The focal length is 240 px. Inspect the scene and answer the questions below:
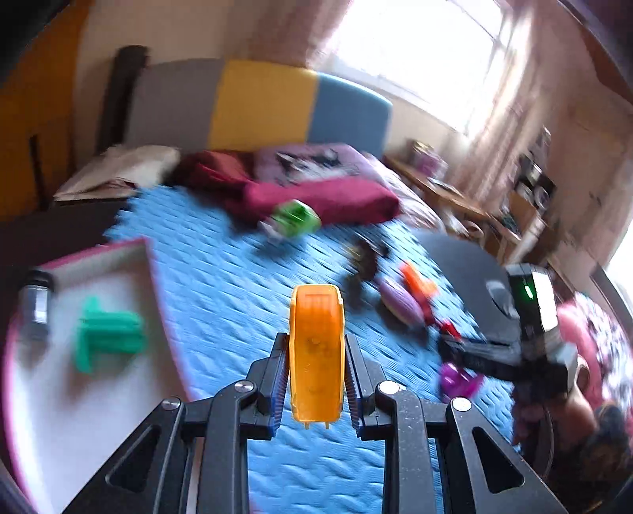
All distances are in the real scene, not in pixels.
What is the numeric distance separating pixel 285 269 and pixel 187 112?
2.660ft

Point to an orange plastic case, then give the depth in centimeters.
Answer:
(316, 352), 9.4 centimeters

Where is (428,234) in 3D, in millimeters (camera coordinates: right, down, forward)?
(288, -104, 559)

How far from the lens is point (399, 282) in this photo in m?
0.35

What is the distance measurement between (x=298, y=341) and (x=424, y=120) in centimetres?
161.4

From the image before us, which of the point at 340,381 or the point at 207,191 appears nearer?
the point at 340,381

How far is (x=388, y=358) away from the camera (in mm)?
242

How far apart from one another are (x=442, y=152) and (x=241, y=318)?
1706mm

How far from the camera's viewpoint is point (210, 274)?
258 mm

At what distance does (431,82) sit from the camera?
1.02 metres

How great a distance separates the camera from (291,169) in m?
0.70

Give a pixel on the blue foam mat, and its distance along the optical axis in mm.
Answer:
(221, 284), 252 mm

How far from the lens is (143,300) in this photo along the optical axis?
0.20m

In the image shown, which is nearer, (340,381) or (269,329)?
(340,381)

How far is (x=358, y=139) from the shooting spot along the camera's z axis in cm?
90.2

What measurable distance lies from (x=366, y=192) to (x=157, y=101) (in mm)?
859

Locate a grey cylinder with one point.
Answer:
(37,312)

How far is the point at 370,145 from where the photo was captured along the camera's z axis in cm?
93.2

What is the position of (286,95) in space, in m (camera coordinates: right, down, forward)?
(-0.105, -0.681, 0.726)

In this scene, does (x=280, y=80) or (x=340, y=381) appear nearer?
(x=340, y=381)
